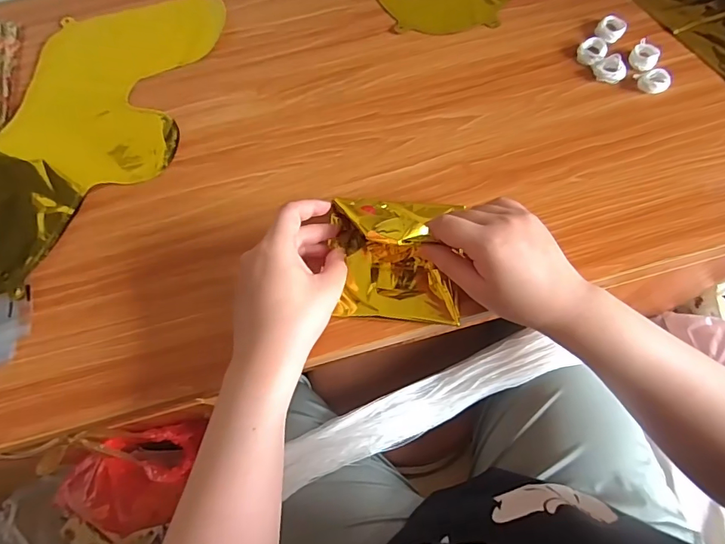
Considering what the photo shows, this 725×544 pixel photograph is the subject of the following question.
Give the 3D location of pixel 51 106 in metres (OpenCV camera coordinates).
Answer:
(-0.335, -0.181, 0.508)

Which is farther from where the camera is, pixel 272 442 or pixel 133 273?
pixel 133 273

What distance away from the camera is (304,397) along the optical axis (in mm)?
615

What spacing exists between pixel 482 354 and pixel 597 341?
0.267 m

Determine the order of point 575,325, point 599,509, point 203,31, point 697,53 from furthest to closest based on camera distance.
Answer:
point 203,31 > point 697,53 > point 599,509 > point 575,325

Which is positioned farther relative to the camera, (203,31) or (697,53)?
(203,31)

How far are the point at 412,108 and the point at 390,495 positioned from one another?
0.443 m

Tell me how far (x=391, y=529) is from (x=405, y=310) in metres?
0.291

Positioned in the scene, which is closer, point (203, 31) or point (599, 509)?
point (599, 509)

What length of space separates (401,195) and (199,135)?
0.740 feet

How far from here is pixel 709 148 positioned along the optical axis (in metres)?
0.409

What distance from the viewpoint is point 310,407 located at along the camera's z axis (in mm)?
596

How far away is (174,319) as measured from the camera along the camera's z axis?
1.368ft

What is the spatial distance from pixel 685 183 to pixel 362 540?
49.9cm

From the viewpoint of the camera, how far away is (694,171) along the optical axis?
40.2cm

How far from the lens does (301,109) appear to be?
47.9 centimetres

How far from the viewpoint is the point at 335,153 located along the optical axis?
1.506 ft

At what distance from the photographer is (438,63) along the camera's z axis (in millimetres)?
479

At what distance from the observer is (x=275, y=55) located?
0.514m

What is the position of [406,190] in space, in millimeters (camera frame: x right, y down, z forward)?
(44, -80, 433)

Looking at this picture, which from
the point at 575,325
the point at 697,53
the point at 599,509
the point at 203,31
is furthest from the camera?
the point at 203,31

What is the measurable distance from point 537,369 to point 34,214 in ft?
1.859

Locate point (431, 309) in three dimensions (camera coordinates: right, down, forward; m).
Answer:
(0.061, 0.032, 0.393)
